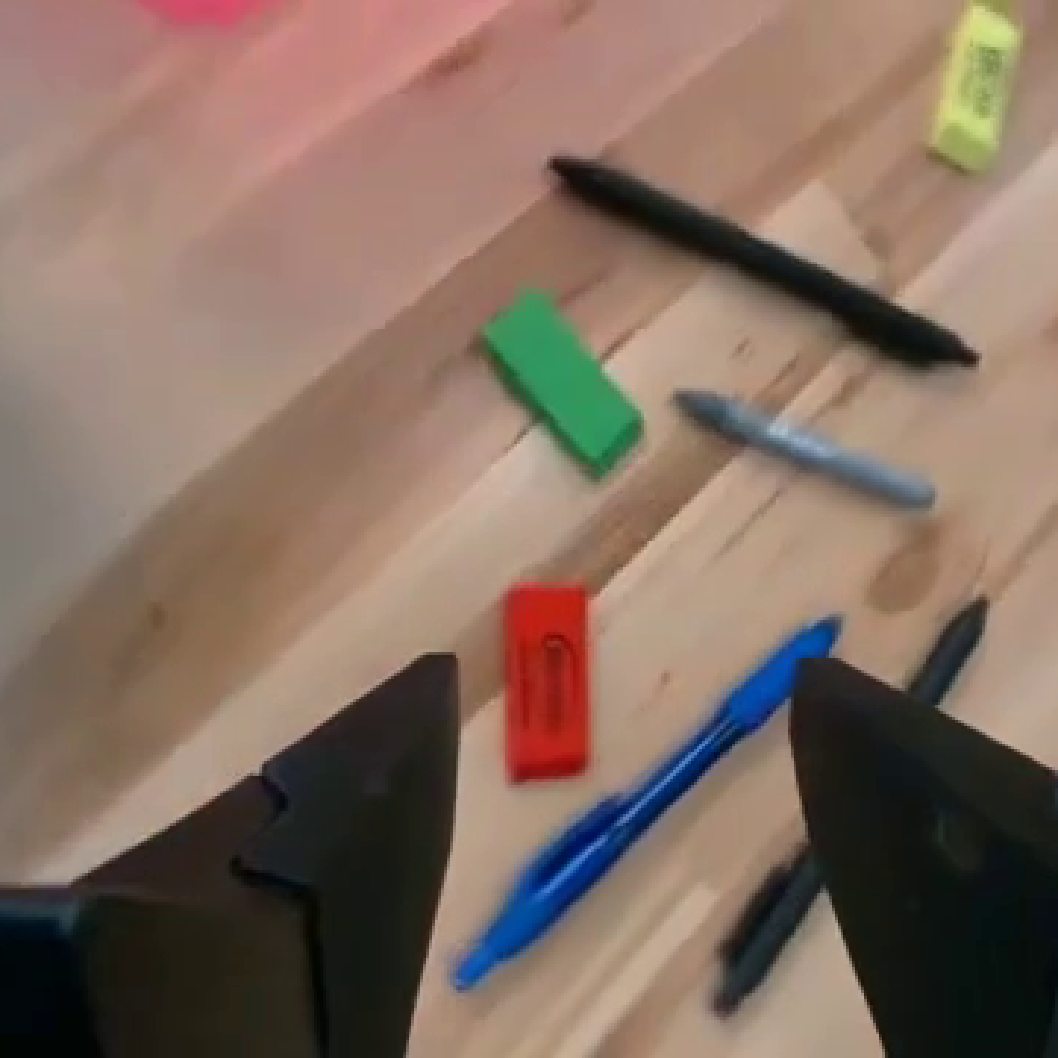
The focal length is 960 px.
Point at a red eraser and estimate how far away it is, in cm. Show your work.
Position in the image: (545, 677)
Endpoints: (546, 583), (546, 780)
Apparent span = 780 - 583 = 197 px
Real span ~ 5.1 cm
Depth = focal length * real span / apparent span = 960 * 5.1 / 197 = 24.9 cm
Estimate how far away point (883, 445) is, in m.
0.288
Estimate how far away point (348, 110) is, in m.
0.236
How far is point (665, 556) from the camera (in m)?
0.262
